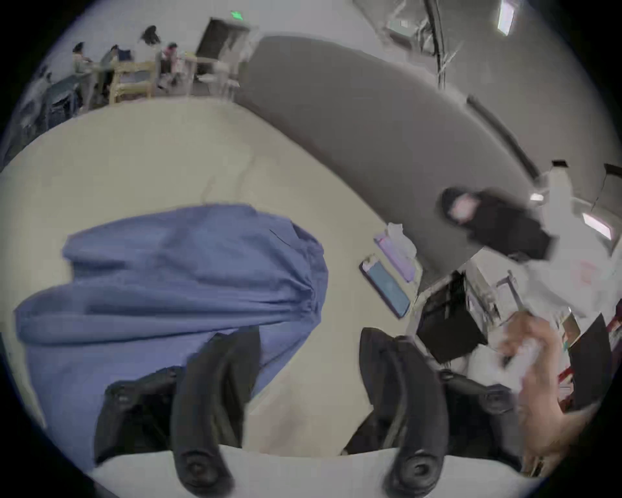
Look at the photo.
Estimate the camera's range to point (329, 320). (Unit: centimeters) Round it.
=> 29
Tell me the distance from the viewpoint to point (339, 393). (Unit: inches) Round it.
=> 8
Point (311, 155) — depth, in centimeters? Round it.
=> 73
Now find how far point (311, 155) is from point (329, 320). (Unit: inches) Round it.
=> 27
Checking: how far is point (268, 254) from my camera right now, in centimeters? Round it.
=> 28
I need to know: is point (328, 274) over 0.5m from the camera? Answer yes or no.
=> No.
